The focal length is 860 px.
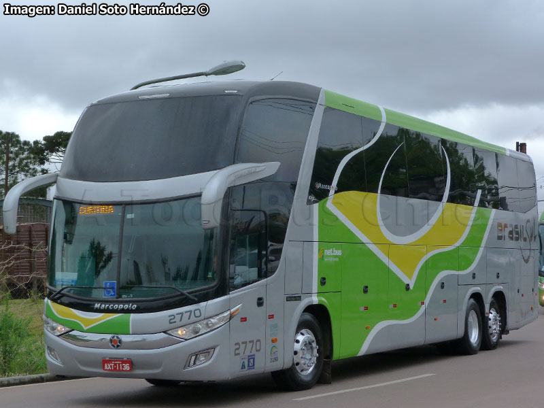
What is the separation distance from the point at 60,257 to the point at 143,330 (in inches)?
64.7

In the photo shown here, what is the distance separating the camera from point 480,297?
18094mm

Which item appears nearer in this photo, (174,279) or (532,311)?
(174,279)

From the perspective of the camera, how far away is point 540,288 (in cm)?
2944

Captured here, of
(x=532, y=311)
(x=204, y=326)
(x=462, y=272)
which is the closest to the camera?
(x=204, y=326)

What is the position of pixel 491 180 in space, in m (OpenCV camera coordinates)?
(4.84, -0.52, 18.88)

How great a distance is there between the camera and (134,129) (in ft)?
37.3

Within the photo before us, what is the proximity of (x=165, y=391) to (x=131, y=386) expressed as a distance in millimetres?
854

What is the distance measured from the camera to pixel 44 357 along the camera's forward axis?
15.0m

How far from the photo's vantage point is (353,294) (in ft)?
43.5

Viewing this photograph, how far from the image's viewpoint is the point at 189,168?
10.7m

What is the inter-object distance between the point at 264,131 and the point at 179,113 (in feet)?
3.77

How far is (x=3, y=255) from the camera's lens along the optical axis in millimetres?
24938

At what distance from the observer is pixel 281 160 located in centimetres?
1165

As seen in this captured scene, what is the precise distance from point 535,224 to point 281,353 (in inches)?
475

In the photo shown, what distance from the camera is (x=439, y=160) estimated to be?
16.5 m

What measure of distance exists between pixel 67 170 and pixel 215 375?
11.3 feet

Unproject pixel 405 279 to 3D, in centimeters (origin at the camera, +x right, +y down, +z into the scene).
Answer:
(233, 131, 1495)

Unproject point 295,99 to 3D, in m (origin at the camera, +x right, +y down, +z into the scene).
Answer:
(0.34, -1.49, 12.23)

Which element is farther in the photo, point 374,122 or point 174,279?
point 374,122

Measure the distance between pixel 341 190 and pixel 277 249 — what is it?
194cm

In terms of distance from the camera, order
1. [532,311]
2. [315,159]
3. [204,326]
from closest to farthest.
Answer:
[204,326] → [315,159] → [532,311]

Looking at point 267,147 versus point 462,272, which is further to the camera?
point 462,272
